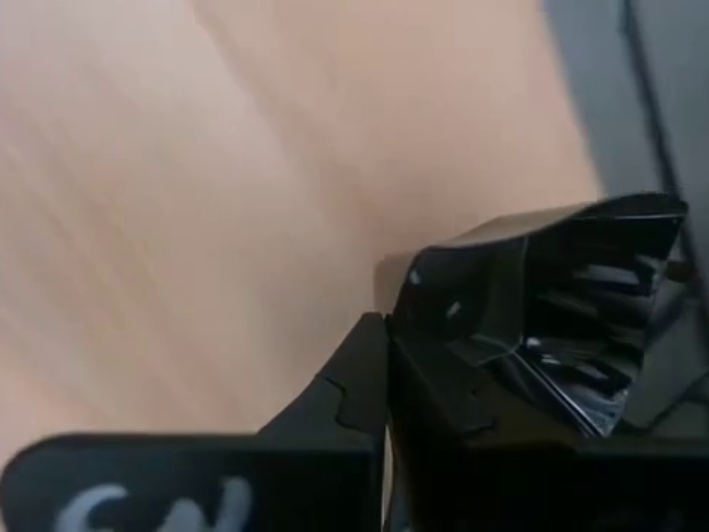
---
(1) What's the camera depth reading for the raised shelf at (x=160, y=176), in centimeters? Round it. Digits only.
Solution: 13
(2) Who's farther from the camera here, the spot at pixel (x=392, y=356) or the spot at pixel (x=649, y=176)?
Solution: spot at pixel (x=649, y=176)
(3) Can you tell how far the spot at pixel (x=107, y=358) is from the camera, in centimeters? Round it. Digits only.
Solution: 14
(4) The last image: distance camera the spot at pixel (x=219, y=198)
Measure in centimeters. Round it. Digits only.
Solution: 14
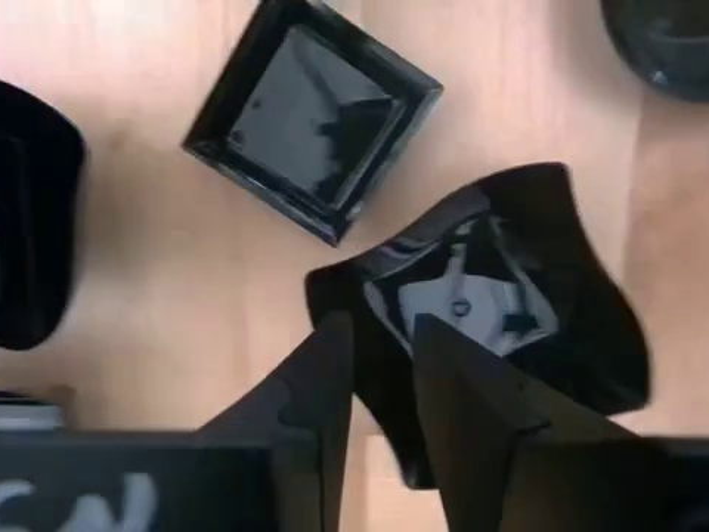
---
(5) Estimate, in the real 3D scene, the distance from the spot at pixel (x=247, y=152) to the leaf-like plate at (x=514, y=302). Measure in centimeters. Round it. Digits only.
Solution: 10
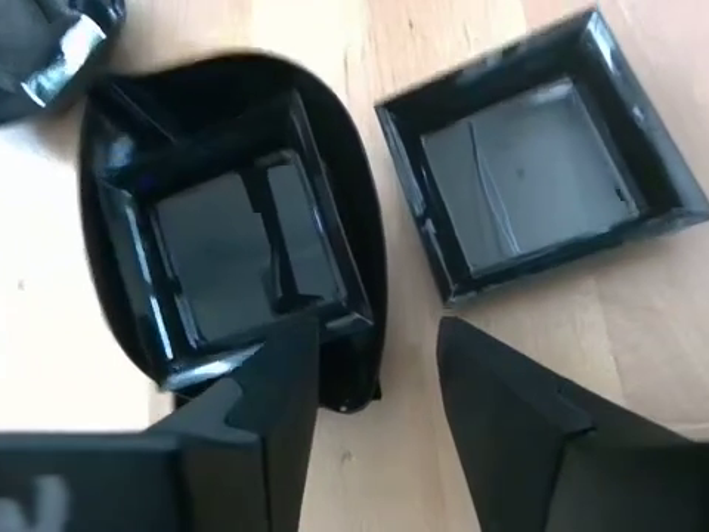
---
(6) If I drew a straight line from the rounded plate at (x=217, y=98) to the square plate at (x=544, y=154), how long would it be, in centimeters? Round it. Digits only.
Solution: 9
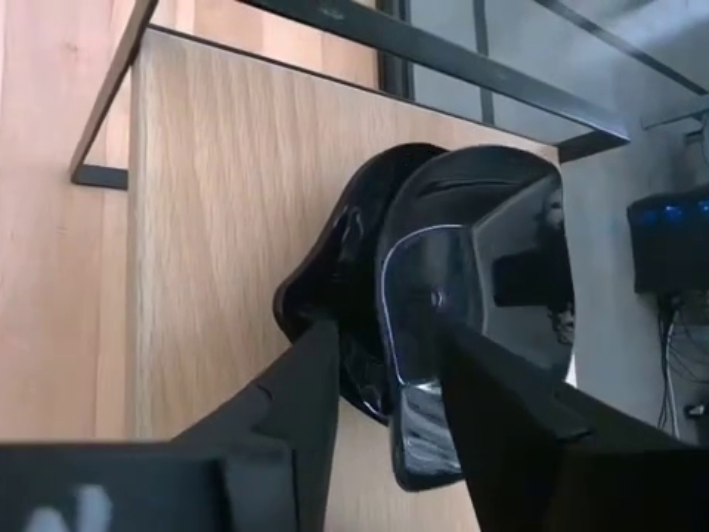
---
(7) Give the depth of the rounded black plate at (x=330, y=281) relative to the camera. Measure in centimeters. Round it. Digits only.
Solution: 12
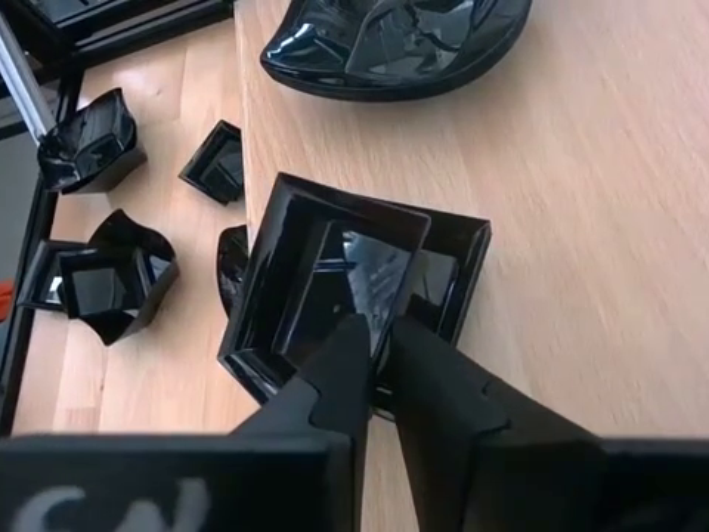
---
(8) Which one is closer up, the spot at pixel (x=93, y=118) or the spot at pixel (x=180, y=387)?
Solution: spot at pixel (x=180, y=387)
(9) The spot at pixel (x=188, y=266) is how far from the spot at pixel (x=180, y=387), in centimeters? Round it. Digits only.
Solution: 10
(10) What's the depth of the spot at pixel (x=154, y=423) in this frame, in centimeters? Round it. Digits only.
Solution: 35
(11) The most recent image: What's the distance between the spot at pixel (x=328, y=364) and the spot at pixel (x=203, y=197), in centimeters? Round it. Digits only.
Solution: 36
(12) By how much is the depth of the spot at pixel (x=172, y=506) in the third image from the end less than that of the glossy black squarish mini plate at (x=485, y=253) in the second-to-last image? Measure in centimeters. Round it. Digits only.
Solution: 10
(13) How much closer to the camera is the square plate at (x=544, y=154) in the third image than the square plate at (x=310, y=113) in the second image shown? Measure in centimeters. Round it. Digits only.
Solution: 3
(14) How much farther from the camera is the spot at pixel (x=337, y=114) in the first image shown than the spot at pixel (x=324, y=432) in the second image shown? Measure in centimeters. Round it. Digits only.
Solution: 8
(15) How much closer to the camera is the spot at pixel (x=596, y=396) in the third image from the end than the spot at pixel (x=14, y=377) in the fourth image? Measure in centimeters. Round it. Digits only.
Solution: 15
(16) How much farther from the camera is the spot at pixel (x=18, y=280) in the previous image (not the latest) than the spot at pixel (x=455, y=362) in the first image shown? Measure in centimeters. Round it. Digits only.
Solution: 14
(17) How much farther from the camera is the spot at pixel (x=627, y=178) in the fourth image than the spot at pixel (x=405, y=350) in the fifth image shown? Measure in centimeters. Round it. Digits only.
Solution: 257
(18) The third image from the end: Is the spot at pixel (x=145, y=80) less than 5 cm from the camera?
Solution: No
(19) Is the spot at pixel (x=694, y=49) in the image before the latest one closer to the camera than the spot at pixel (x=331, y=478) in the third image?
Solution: No
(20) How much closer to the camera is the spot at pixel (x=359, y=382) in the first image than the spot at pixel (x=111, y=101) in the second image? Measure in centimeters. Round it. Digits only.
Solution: 10
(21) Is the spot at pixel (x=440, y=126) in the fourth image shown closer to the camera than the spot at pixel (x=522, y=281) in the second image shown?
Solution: No
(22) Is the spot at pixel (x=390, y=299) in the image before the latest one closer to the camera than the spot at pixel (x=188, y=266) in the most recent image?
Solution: Yes
